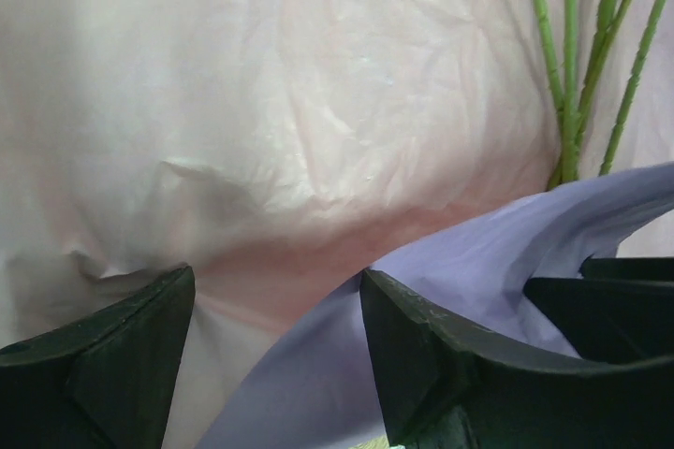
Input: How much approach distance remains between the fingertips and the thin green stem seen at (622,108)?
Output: 0.135 meters.
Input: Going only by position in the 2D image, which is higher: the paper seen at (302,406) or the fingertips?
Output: The fingertips.
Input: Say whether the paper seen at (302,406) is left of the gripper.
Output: No.
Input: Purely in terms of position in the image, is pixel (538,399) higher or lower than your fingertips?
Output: Lower.
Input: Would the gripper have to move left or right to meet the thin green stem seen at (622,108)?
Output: Right.
